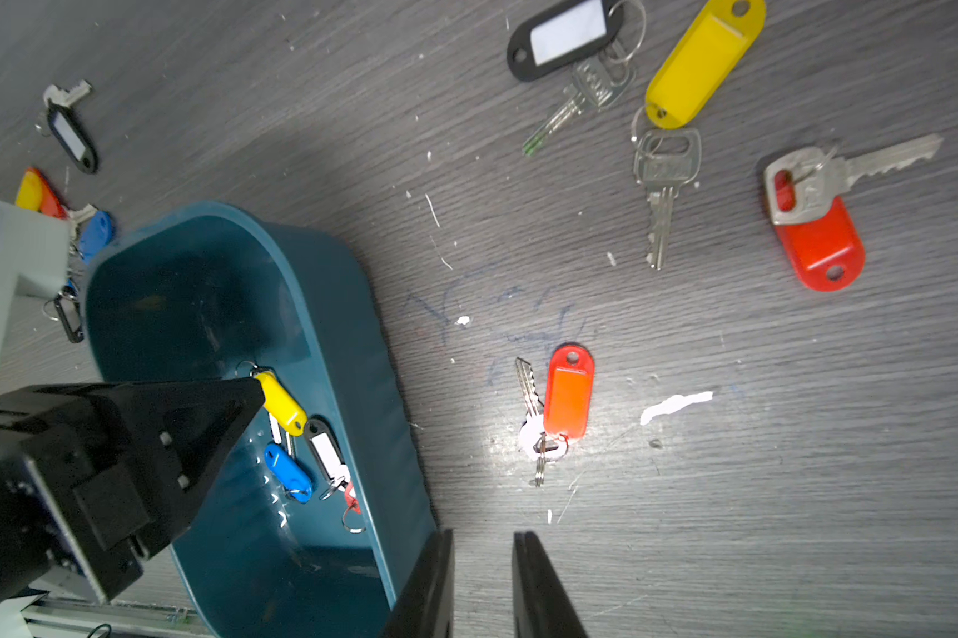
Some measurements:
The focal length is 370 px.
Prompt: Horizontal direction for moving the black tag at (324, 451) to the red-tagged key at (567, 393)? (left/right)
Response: right

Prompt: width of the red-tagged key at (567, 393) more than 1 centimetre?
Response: Yep.

